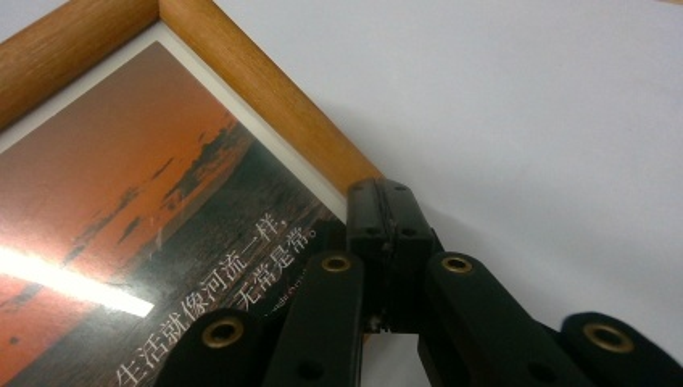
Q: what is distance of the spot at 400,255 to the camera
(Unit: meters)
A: 0.076 m
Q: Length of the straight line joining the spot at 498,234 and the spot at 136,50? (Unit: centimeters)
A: 13.1 cm
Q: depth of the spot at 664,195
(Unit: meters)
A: 0.128 m
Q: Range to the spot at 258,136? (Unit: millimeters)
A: 99 mm
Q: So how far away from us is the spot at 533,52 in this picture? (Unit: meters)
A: 0.172 m
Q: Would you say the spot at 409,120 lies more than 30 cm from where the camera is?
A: No
